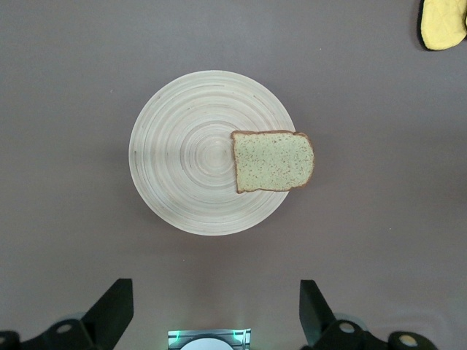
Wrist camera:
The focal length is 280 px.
Direction to move the gripper sideways, away from the bread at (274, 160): left.
Carrying the plate at (180, 154) to the bread means a horizontal move to the right in the frame.
best vertical move in the frame to get closer to the plate at (180, 154): up
